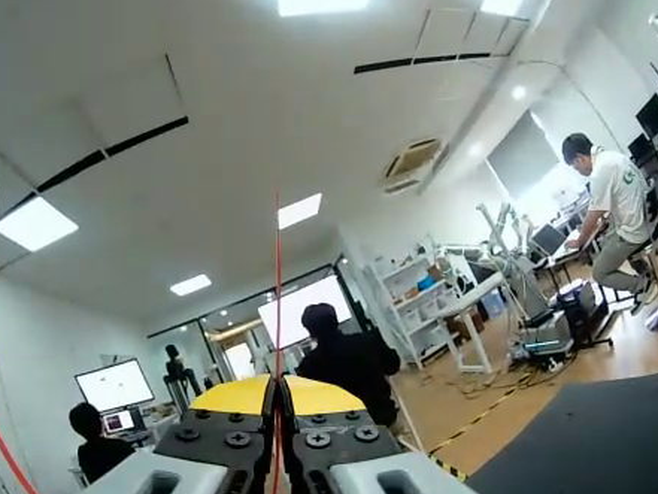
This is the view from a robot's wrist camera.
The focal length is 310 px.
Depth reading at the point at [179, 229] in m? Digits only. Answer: 2.98
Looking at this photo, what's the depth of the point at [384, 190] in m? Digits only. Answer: 4.69
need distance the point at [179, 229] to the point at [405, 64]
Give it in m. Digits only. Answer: 2.67
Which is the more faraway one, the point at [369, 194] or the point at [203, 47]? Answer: point at [369, 194]
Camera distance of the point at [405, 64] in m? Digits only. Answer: 2.25
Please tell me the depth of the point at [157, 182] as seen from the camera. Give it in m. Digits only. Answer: 2.16
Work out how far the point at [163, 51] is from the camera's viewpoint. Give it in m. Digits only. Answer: 1.22
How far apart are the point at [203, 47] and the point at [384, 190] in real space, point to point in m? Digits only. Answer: 3.67
